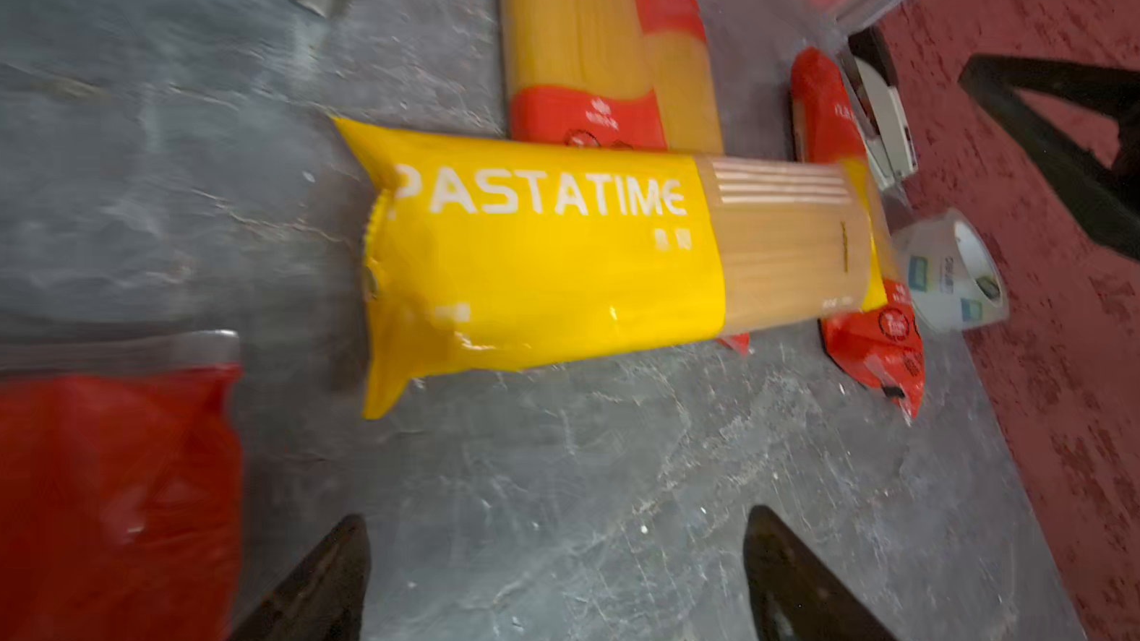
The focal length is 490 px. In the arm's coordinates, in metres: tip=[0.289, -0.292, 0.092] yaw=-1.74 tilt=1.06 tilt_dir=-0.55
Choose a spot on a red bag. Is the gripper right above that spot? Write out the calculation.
Red bag: pixel (53, 491)
Where the gripper would land: (404, 537)
Offset right in the image ≈ -0.082 m
Offset up in the image ≈ 0.008 m
Image right, in the arm's axes = (cos(yaw), sin(yaw)) = (cos(-1.74), sin(-1.74)) = (-0.168, -0.986)
Image up, in the arm's axes = (-sin(yaw), cos(yaw)) = (0.986, -0.168)
Move = offset right × image right + offset up × image up = -0.082 × (-0.168, -0.986) + 0.008 × (0.986, -0.168) = (0.022, 0.080) m
Goal = tip + move = (0.289, -0.292) + (0.022, 0.080) = (0.311, -0.212) m
Distance to move = √(0.022² + 0.080²) = 0.083 m
Lined up (within 0.02 m)? 0.083 ≥ 0.02, so no
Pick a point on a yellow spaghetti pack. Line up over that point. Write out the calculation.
Yellow spaghetti pack: pixel (541, 254)
Where the gripper would land: (404, 537)
Offset right in the image ≈ 0.021 m
Offset up in the image ≈ 0.081 m
Image right, in the arm's axes = (cos(yaw), sin(yaw)) = (cos(-1.74), sin(-1.74)) = (-0.168, -0.986)
Image up, in the arm's axes = (-sin(yaw), cos(yaw)) = (0.986, -0.168)
Move = offset right × image right + offset up × image up = 0.021 × (-0.168, -0.986) + 0.081 × (0.986, -0.168) = (0.076, -0.034) m
Goal = tip + move = (0.289, -0.292) + (0.076, -0.034) = (0.365, -0.326) m
Distance to move = √(0.076² + (-0.034)²) = 0.083 m
Already lined up (within 0.02 m)? 0.083 ≥ 0.02, so no
